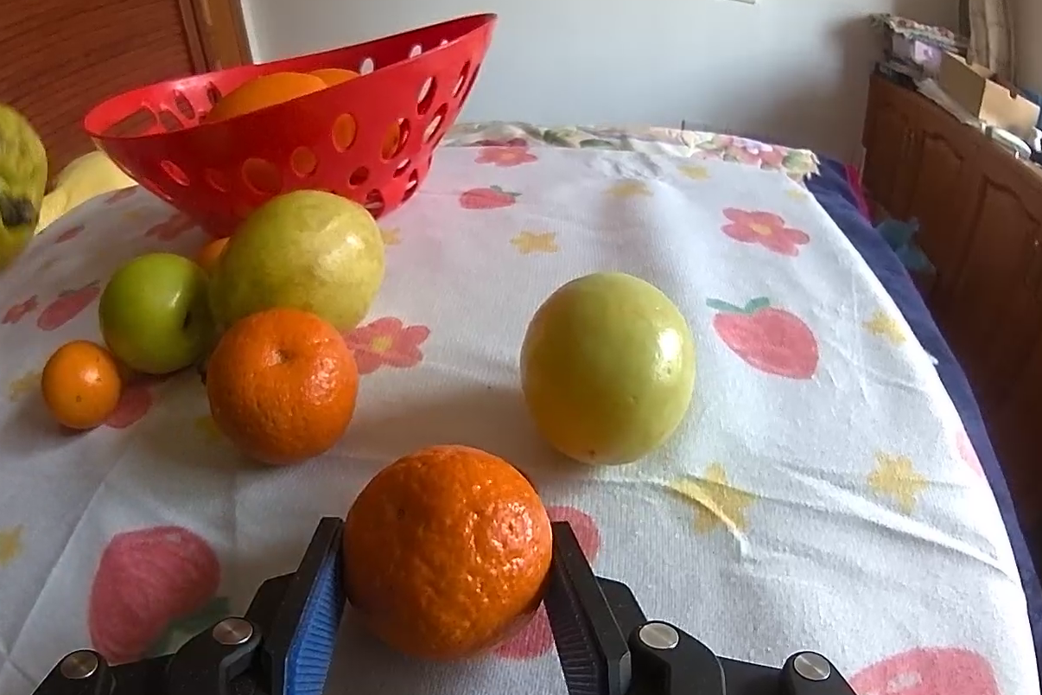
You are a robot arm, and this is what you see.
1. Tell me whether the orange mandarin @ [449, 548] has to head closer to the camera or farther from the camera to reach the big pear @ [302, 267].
farther
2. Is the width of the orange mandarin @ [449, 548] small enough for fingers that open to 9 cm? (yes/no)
yes
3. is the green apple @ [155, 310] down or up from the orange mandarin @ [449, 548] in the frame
up
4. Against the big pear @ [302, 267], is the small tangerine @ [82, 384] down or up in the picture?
down
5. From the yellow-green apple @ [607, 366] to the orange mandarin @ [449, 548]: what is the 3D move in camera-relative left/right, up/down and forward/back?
4 cm to the left / 3 cm down / 3 cm back
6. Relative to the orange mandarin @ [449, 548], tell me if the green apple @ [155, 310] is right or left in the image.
left
